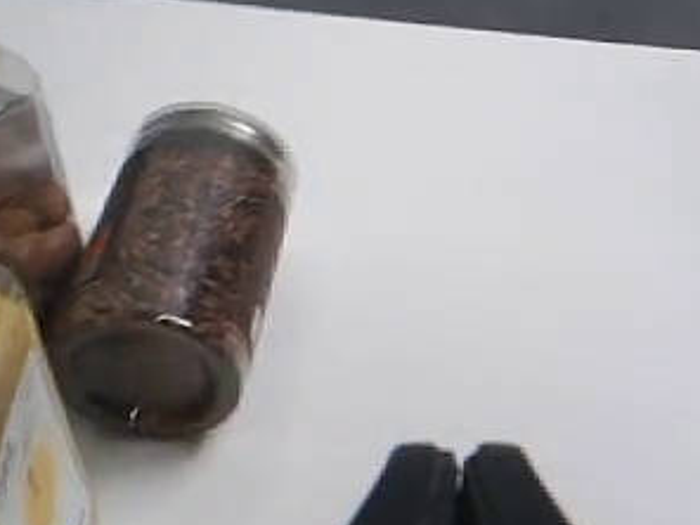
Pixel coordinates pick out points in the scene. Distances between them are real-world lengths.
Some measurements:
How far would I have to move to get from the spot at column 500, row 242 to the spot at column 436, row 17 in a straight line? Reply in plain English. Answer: Between the spot at column 500, row 242 and the spot at column 436, row 17, the distance is 56.7cm.
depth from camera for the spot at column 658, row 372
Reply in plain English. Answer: The spot at column 658, row 372 lies at roughly 48.7cm from the camera.
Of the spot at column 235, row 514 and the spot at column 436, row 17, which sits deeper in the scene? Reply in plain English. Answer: Of the spot at column 235, row 514 and the spot at column 436, row 17, the one with the larger depth is the spot at column 436, row 17.
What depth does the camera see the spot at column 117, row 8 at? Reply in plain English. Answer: In this image, the depth of the spot at column 117, row 8 is roughly 69.1cm.
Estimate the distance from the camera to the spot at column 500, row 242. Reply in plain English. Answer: The spot at column 500, row 242 is at a depth of 54.6cm.
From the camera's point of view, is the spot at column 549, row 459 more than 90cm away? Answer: No.
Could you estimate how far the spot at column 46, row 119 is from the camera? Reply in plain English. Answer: From the look of it, the spot at column 46, row 119 is 44.8cm from the camera.
